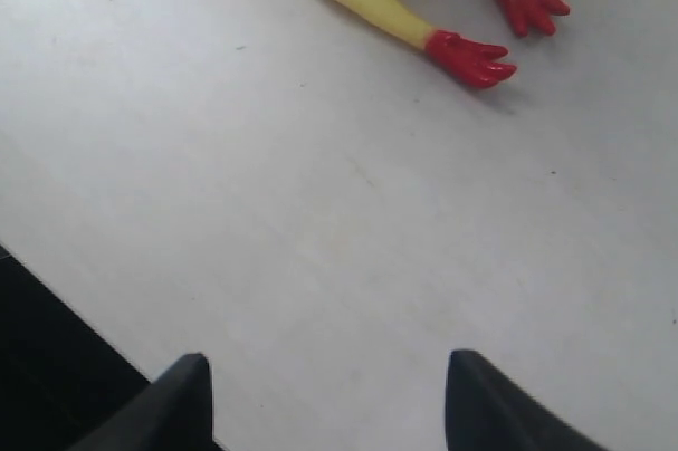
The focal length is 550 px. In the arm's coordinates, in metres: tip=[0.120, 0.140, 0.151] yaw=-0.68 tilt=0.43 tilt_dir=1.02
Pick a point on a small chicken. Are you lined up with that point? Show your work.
Small chicken: pixel (470, 61)
Where the gripper would land: (340, 327)
Offset right in the image ≈ 0.065 m
Offset up in the image ≈ 0.137 m
Image right, in the arm's axes = (cos(yaw), sin(yaw)) = (cos(-0.68), sin(-0.68)) = (0.778, -0.629)
Image up, in the arm's axes = (-sin(yaw), cos(yaw)) = (0.629, 0.778)
Move = offset right × image right + offset up × image up = 0.065 × (0.778, -0.629) + 0.137 × (0.629, 0.778) = (0.137, 0.066) m
Target = tip + move = (0.120, 0.140) + (0.137, 0.066) = (0.257, 0.206) m
Length of the move = √(0.137² + 0.066²) = 0.152 m
Lined up (within 0.02 m)? 0.152 ≥ 0.02, so no
